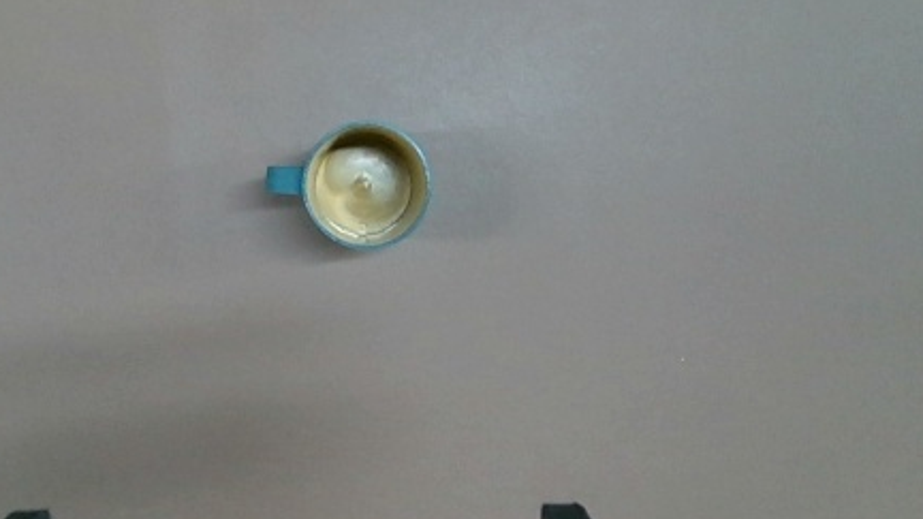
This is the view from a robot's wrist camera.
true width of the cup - 9.0 cm
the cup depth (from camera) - 62.2 cm
